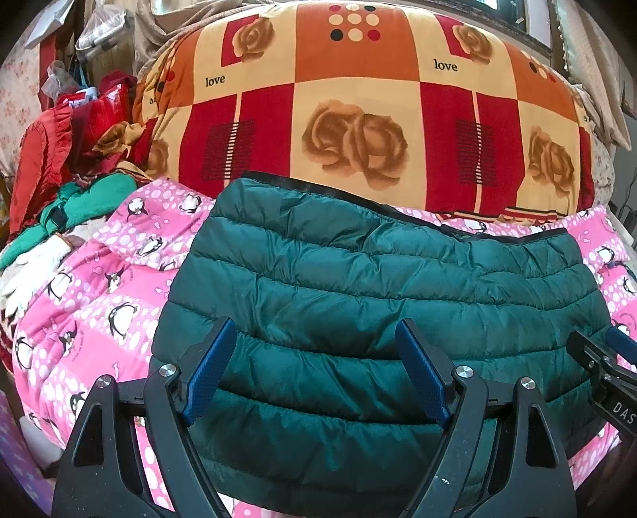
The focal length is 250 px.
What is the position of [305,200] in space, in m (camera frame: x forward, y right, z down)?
(0.196, -0.008, -0.050)

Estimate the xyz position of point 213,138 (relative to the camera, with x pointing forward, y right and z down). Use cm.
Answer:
(46.0, -22.4, -27.1)

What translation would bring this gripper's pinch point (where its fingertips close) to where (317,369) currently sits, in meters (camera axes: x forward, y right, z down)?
(-0.005, 0.002, 0.025)

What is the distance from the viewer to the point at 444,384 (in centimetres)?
6.8

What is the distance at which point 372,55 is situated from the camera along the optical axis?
35.9 cm

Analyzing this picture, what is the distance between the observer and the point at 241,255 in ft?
0.571

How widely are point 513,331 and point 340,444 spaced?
132mm

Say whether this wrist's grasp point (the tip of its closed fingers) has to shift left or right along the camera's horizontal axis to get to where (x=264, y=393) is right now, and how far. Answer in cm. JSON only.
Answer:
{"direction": "left", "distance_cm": 2.7}

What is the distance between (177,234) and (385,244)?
1.101ft

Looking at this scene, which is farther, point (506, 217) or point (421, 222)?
point (506, 217)

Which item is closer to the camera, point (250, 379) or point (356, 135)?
point (250, 379)

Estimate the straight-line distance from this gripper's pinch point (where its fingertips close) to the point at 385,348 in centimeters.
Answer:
4.3

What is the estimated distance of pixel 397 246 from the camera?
7.28 inches

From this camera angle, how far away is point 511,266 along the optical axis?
18.1 cm

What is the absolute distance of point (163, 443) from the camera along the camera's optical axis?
0.042m

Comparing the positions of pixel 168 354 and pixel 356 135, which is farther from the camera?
pixel 356 135

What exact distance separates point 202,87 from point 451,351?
0.665m

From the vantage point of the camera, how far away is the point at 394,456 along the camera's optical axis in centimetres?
8.8

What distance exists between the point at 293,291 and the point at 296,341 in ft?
0.111

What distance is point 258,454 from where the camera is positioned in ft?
0.311

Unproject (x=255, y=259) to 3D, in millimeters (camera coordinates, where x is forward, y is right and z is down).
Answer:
(173, -43, -2)

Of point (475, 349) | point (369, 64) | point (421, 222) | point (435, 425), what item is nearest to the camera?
point (435, 425)

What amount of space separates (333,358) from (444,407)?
7.7 cm

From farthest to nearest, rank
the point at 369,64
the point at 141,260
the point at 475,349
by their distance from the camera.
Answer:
the point at 369,64 > the point at 141,260 > the point at 475,349

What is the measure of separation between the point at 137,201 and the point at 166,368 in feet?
1.451

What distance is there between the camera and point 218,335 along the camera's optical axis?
100mm

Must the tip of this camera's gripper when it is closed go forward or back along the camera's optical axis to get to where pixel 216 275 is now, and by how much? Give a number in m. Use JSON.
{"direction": "forward", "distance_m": 0.033}
